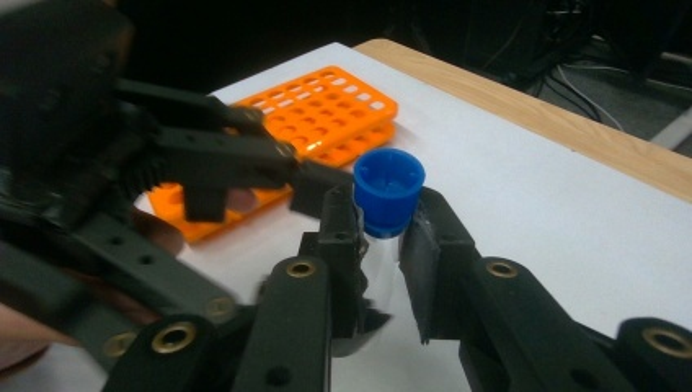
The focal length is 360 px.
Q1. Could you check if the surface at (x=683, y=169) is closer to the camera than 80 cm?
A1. yes

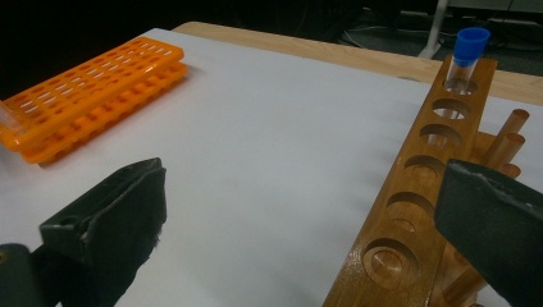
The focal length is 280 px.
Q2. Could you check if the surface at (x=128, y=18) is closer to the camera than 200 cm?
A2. yes

